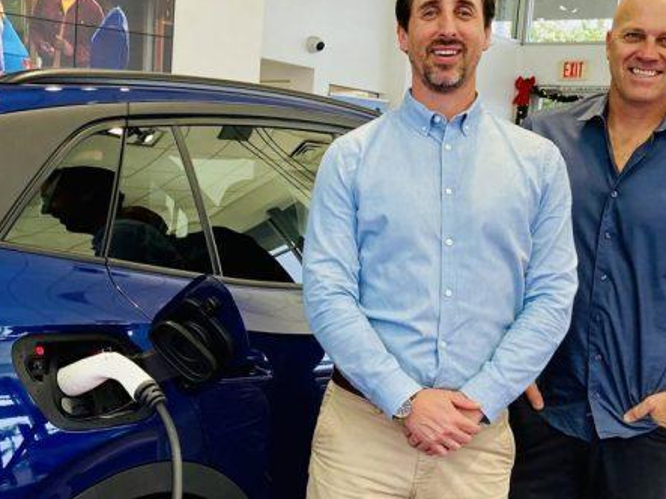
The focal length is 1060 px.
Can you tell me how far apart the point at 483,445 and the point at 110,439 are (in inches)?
30.7

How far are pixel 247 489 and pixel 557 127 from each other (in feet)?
3.43

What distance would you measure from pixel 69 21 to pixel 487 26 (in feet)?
18.0

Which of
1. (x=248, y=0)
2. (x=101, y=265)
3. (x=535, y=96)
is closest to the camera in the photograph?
(x=101, y=265)

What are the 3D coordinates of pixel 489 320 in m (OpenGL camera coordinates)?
(0.30, -0.14, -2.04)

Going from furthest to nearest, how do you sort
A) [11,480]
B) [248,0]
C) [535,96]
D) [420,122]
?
[535,96]
[248,0]
[420,122]
[11,480]

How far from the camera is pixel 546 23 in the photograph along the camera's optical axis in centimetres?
1427

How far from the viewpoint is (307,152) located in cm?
258

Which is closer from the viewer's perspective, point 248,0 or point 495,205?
point 495,205

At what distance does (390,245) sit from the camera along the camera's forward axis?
2023mm

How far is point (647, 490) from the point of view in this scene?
227cm

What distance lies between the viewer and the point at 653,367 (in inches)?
87.6

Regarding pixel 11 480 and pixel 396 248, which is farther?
pixel 396 248

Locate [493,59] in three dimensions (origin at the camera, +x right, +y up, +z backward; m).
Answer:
(1.95, 2.31, -13.28)

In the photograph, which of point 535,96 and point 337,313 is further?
point 535,96

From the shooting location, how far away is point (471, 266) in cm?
202

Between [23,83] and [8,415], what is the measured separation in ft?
2.14

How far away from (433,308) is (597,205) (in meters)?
0.50

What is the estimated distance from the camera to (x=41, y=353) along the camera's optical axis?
1.55 m

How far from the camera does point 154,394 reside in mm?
1571

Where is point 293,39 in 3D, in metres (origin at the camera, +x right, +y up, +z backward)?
(-0.38, 2.00, -10.30)

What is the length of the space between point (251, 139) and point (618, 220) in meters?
0.80

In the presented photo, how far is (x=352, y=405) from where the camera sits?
2.01 metres
